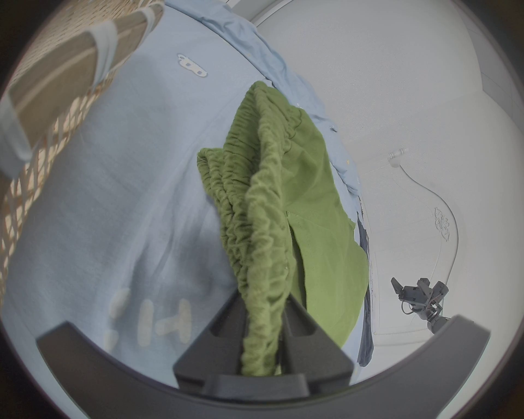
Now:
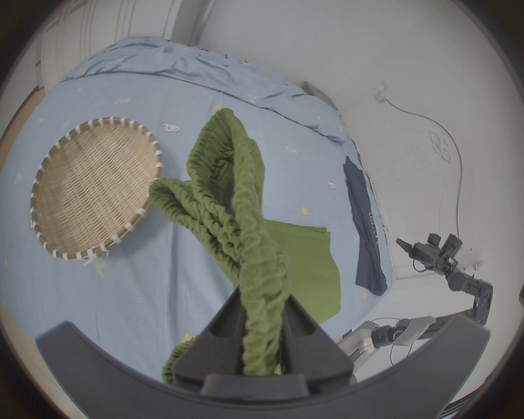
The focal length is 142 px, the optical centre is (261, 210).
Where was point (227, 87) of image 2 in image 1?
[277, 81]
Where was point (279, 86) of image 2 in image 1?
[323, 113]
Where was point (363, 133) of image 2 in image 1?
[369, 192]
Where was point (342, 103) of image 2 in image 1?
[353, 156]
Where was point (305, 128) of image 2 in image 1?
[334, 169]
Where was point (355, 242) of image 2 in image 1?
[361, 314]
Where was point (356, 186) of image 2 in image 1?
[364, 248]
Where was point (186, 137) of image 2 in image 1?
[212, 93]
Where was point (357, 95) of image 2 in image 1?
[372, 153]
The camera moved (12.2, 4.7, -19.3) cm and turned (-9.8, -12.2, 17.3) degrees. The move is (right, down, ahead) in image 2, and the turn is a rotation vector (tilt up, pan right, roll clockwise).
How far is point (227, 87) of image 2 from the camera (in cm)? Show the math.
Same point in image 1: (277, 81)
Lens distortion: too large to triangulate
Depth ~ 45.0 cm
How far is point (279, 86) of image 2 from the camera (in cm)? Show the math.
Same point in image 1: (323, 113)
Lens distortion: too large to triangulate
Depth ~ 56.1 cm
